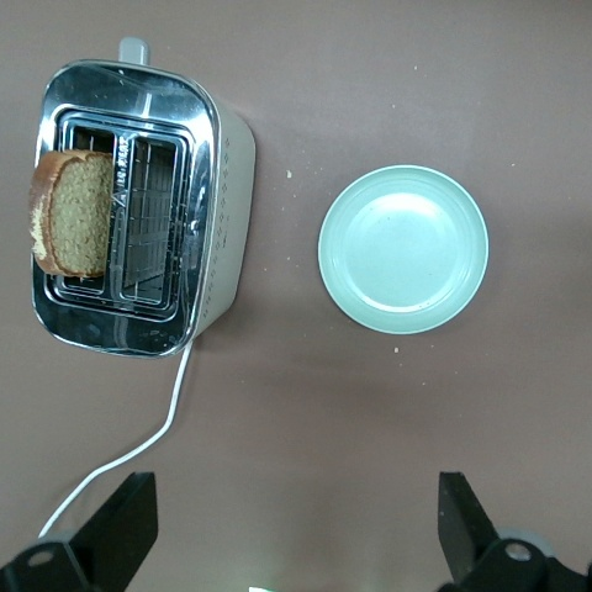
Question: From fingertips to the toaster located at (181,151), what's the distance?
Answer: 31.3 centimeters

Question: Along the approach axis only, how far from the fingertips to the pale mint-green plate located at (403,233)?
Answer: 41.8 centimeters

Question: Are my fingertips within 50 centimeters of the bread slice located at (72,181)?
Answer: Yep

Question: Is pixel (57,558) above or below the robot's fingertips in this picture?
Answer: Below

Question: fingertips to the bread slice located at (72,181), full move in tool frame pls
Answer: Left by 19.3 centimeters / up by 13.7 centimeters / forward by 22.2 centimeters

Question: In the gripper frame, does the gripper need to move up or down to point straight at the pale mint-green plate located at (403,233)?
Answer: Up

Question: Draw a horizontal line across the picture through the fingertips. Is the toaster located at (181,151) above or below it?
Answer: Above

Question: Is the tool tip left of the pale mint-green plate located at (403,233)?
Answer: Yep

